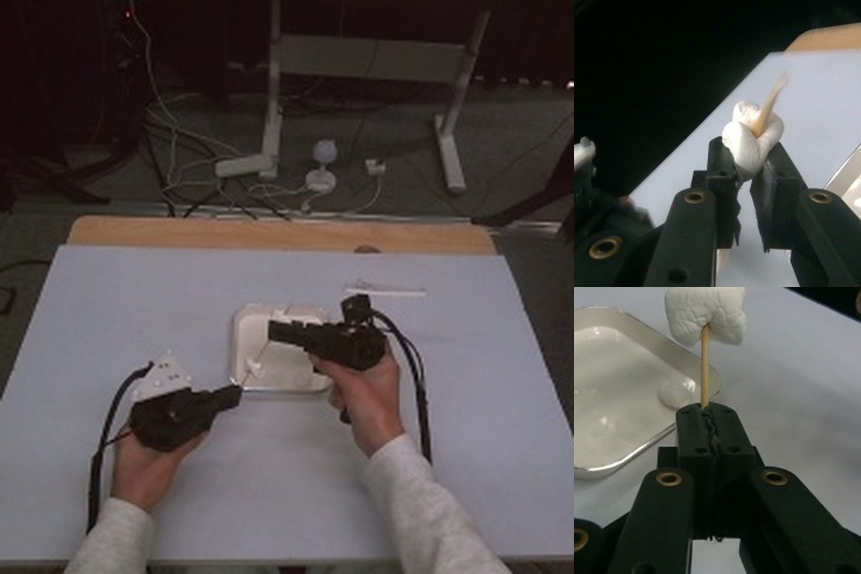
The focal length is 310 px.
**Question:** camera to the surface at (x=574, y=468) longer than camera to the surface at (x=779, y=325)?
**Answer:** No

**Question:** From the camera, how far is the surface at (x=723, y=471) (cm)? Answer in a sentence.
**Answer:** The range from the camera to the surface at (x=723, y=471) is 7.6 cm.

**Question:** If you stretched a string from the surface at (x=584, y=511) straight to the surface at (x=779, y=325), how long would it be (cm)? Answer in a sentence.
**Answer:** Taking depth into account, the surface at (x=584, y=511) and the surface at (x=779, y=325) are 33.6 cm apart.

**Question:** The surface at (x=772, y=507) further away than the surface at (x=775, y=292)?
**Answer:** No

